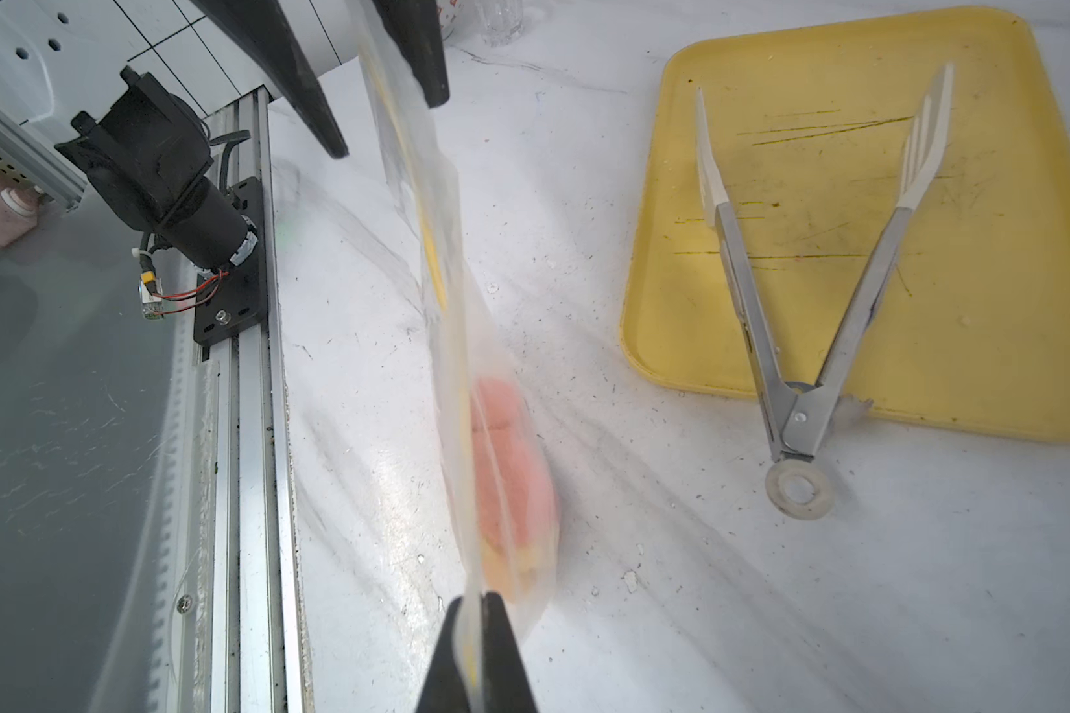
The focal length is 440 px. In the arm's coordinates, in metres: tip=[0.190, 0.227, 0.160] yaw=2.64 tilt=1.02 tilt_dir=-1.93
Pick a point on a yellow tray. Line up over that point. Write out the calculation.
Yellow tray: pixel (980, 115)
Spot straight below the gripper: (477, 619)
Error right in the image: about 0.298 m
Error up in the image: about 0.268 m
Image right, in the arm's axes = (cos(yaw), sin(yaw)) = (cos(2.64), sin(2.64)) = (-0.877, 0.481)
Image up, in the arm's axes = (-sin(yaw), cos(yaw)) = (-0.481, -0.877)
Move = error right * image right + error up * image up = 0.298 * (-0.877, 0.481) + 0.268 * (-0.481, -0.877) = (-0.390, -0.092) m
New position = tip + move = (0.190, 0.227) + (-0.390, -0.092) = (-0.200, 0.135) m
Length of the move = sqrt((-0.390)^2 + (-0.092)^2) = 0.401 m
Lined up already (within 0.02 m)? 0.401 >= 0.02, so no
